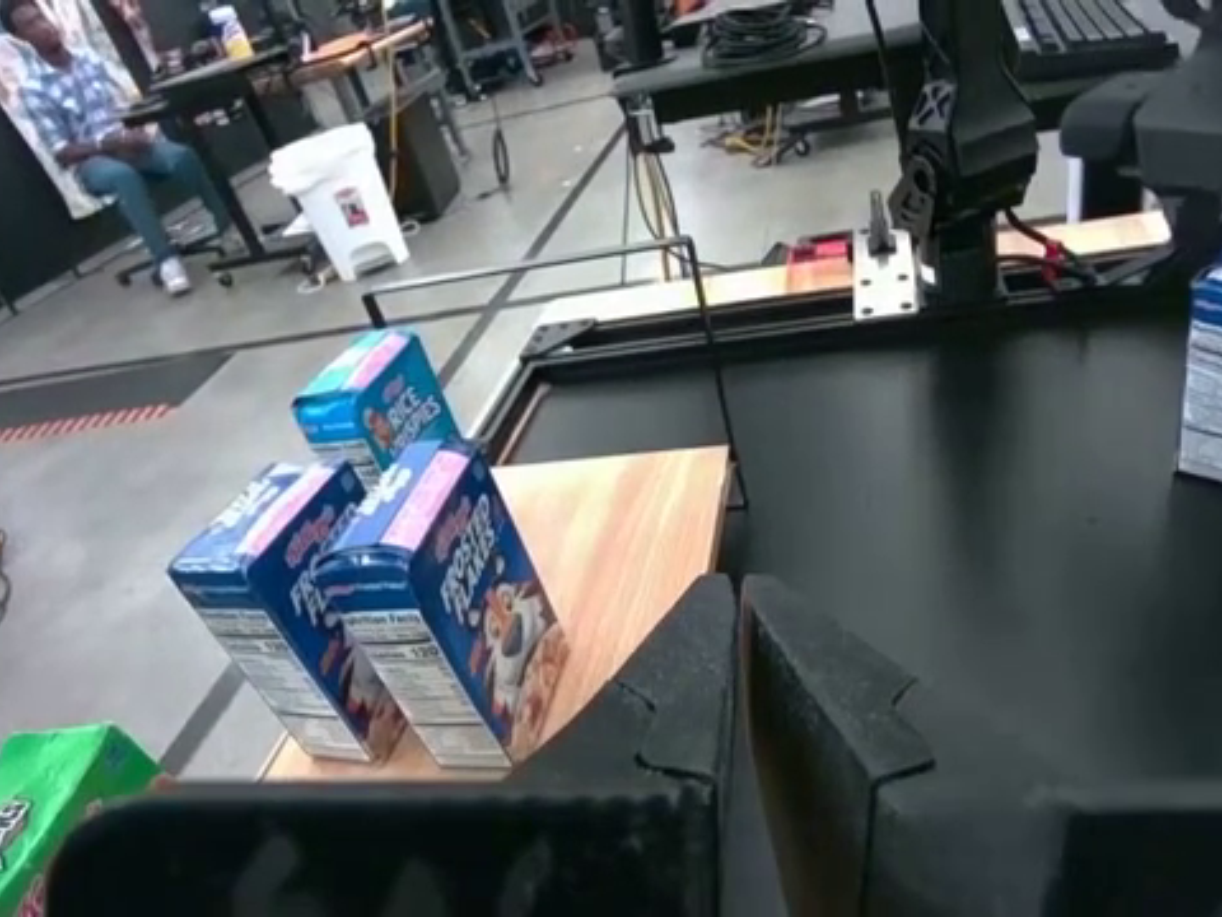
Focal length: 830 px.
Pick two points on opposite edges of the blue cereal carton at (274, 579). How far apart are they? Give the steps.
Real size ≈ 12.2 cm
Edge pixels: (256, 478), (304, 747)
Size in the image = √((304 - 256)² + (747 - 478)²) = 273 px
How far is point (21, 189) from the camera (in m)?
4.562
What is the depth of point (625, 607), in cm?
40.7
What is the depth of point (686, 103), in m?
1.009
